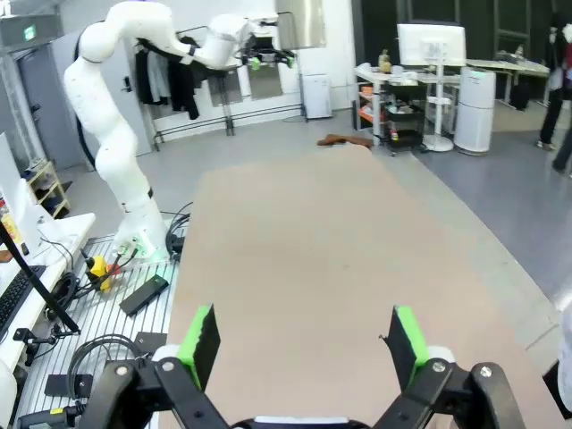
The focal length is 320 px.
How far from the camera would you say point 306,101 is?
396.3cm

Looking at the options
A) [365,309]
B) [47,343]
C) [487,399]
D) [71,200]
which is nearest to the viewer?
[487,399]

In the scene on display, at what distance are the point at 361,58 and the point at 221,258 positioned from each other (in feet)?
13.533

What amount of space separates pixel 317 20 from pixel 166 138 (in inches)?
103.89

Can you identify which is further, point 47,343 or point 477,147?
point 477,147

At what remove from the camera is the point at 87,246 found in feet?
3.509

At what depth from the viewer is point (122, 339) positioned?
69.7 centimetres

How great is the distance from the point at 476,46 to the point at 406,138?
274.6 centimetres

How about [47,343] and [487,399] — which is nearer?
[487,399]

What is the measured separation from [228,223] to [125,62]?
3621mm

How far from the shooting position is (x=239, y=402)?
1.379 feet

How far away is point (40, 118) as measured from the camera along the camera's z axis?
139.56 inches

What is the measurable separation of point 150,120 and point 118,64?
3.061 ft

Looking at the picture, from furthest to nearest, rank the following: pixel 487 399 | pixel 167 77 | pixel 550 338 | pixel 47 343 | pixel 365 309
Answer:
pixel 167 77
pixel 550 338
pixel 47 343
pixel 365 309
pixel 487 399

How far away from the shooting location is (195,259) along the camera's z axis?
27.87 inches

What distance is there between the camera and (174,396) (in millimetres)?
82

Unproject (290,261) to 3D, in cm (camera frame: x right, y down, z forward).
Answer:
(0.7, 8.2, 66.1)

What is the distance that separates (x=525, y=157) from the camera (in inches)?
107.12

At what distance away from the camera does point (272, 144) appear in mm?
3609

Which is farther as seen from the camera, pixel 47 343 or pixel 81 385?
pixel 47 343

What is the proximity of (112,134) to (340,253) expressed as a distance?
676 millimetres

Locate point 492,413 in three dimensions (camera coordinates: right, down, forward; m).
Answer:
(0.059, 0.055, 0.066)

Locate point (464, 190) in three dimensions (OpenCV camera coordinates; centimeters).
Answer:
(146.8, -25.9, 235.7)
